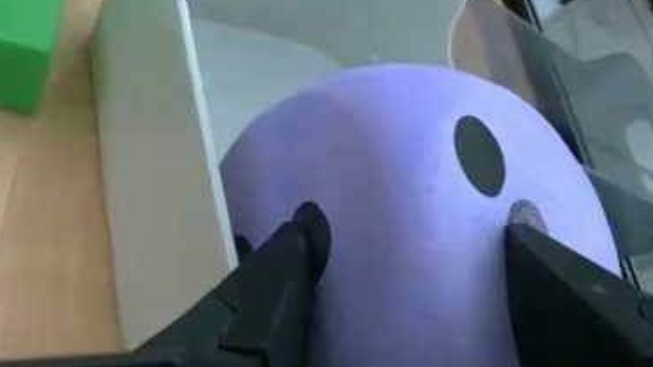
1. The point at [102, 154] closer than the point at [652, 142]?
yes
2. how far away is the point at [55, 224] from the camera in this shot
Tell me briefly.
I'd estimate 17.2 cm.
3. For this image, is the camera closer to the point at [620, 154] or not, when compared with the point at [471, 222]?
no
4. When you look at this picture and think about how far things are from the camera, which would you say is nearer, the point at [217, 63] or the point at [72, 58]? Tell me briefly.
The point at [72, 58] is closest.
